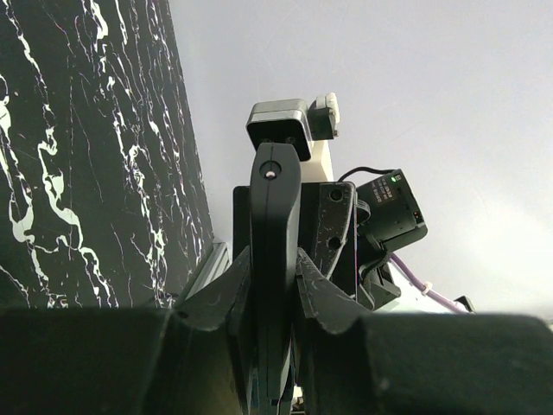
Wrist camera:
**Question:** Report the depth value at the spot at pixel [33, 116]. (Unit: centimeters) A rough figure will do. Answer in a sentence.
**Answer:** The distance from the camera to the spot at pixel [33, 116] is 25 cm.

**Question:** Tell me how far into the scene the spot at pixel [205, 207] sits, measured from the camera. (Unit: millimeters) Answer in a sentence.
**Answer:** The spot at pixel [205, 207] appears at a camera distance of 652 mm.

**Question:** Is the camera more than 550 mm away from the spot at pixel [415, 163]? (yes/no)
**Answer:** Yes

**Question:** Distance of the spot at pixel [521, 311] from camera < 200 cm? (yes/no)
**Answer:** Yes

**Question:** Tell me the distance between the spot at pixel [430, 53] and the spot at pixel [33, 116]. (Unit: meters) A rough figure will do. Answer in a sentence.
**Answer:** The 3D distance between the spot at pixel [430, 53] and the spot at pixel [33, 116] comes to 0.66 m.

